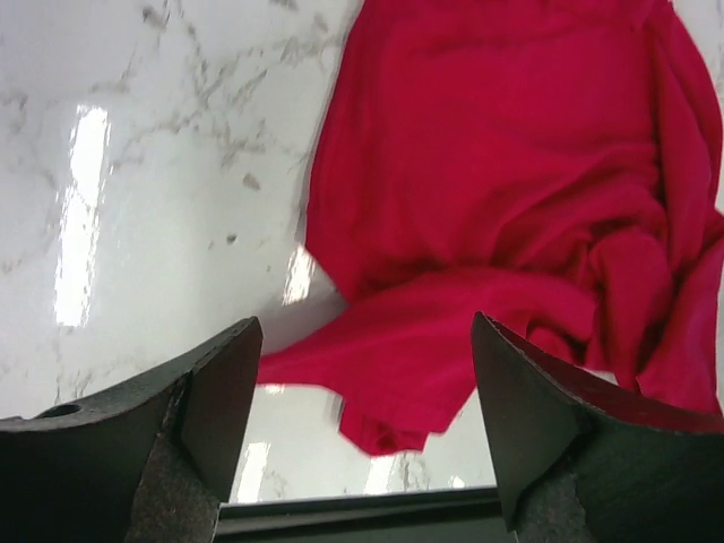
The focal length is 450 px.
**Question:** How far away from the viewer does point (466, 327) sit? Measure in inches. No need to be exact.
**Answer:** approximately 11 inches

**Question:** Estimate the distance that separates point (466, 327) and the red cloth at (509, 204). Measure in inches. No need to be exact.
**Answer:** approximately 3 inches

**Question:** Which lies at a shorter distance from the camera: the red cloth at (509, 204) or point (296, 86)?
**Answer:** point (296, 86)

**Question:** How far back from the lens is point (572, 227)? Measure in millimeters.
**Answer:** approximately 313 millimeters

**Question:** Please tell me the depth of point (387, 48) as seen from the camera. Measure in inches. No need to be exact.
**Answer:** approximately 9 inches

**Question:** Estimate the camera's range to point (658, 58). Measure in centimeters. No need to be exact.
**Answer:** approximately 30 centimeters

